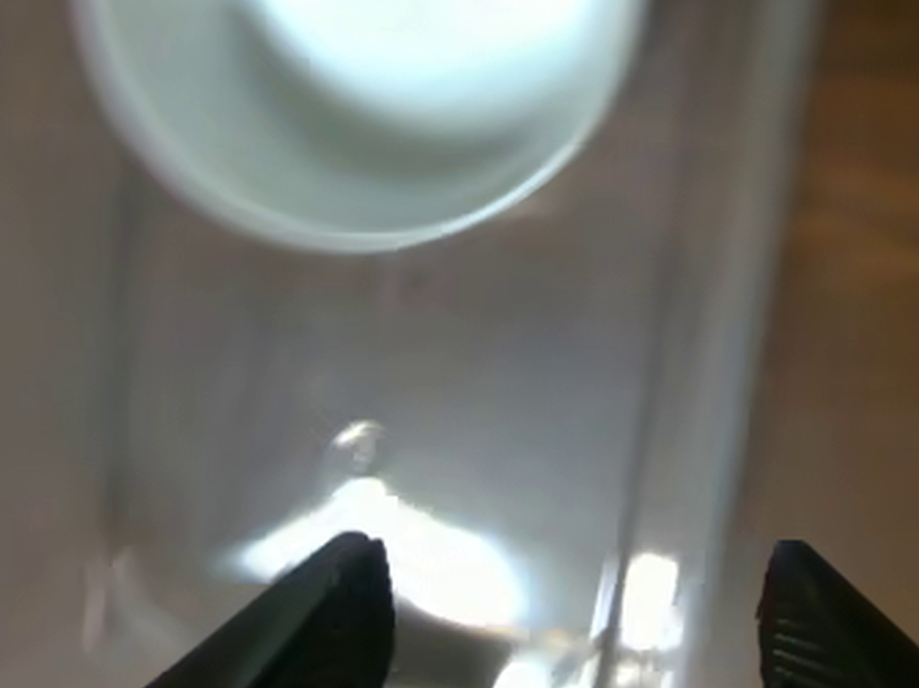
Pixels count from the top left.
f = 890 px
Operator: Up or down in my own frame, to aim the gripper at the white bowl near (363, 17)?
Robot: up
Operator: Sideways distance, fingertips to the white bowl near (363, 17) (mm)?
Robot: 49 to the left
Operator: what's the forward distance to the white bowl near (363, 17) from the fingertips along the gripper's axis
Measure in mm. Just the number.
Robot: 146
